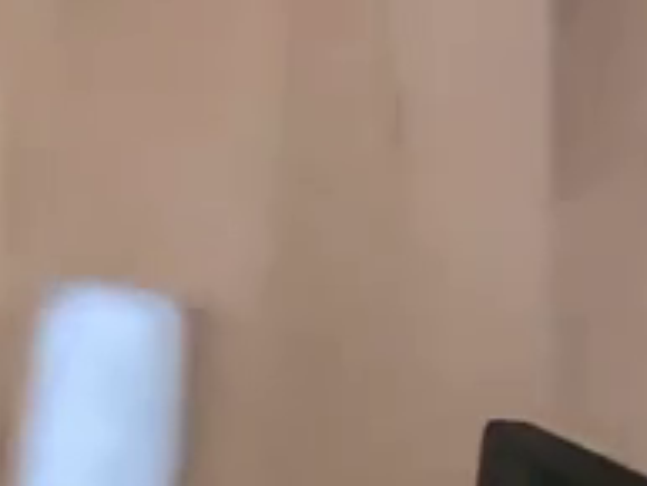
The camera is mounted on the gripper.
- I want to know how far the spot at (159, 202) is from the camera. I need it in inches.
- Depth: 7.9in.
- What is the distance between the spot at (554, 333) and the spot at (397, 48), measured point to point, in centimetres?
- Straight line: 5.7cm.
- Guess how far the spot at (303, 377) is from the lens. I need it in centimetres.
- It's 19.1cm away.
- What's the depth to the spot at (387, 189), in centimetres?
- I'd say 19.5cm.
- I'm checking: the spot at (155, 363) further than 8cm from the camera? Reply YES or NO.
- YES
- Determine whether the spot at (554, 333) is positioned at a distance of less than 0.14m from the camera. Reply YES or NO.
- NO
